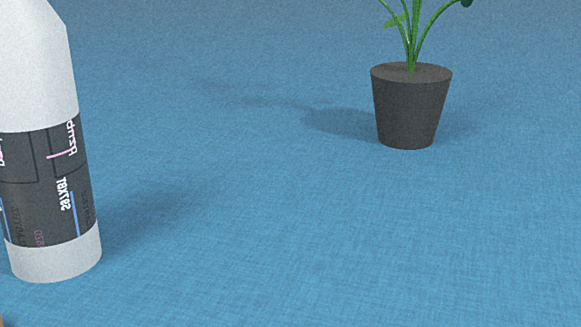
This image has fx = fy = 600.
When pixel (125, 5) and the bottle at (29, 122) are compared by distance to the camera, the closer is the bottle at (29, 122).
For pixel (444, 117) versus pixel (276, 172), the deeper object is pixel (444, 117).
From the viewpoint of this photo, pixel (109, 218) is twenty-seven inches away.
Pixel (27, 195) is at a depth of twenty-one inches.
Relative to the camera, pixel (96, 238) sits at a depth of twenty-four inches.
